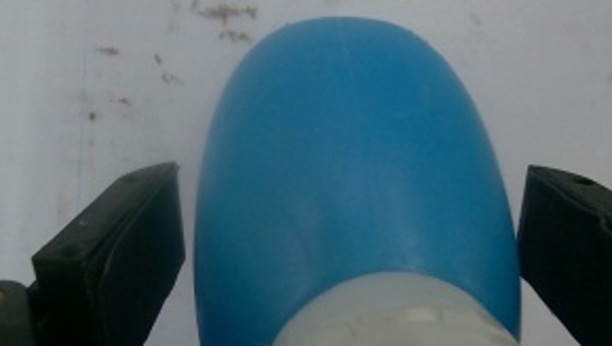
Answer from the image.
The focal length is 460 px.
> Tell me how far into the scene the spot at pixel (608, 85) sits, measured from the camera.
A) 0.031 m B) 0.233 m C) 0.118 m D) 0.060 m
B
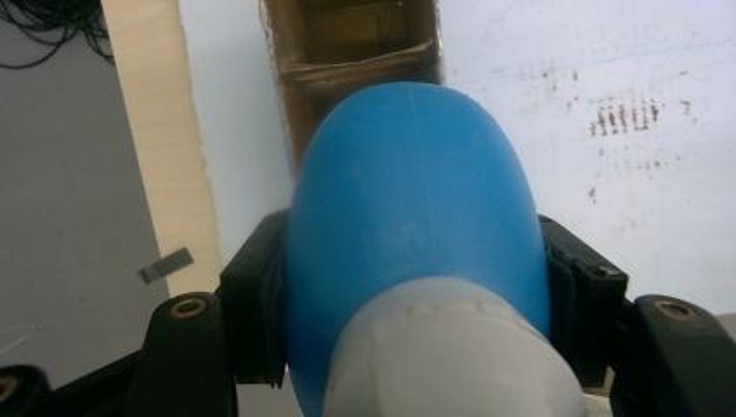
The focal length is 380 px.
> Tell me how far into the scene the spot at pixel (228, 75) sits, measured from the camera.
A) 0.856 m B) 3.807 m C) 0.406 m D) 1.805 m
C
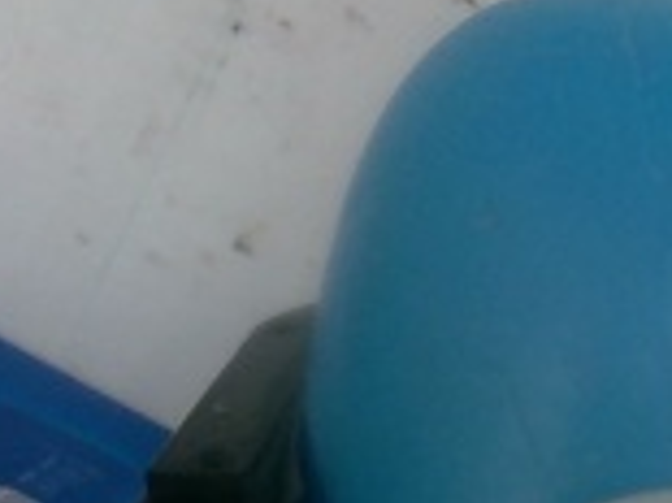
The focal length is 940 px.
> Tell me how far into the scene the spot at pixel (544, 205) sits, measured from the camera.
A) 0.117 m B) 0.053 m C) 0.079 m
C
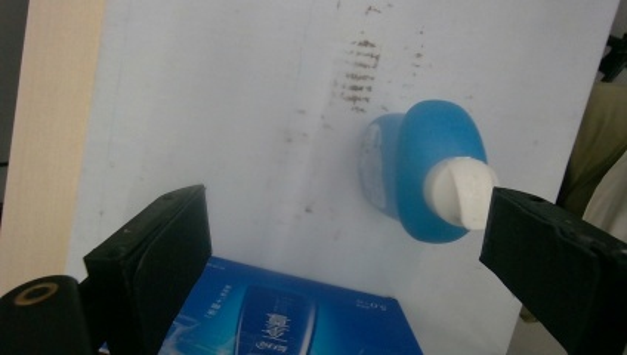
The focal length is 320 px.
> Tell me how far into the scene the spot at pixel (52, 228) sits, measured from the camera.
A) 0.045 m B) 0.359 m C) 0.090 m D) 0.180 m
B
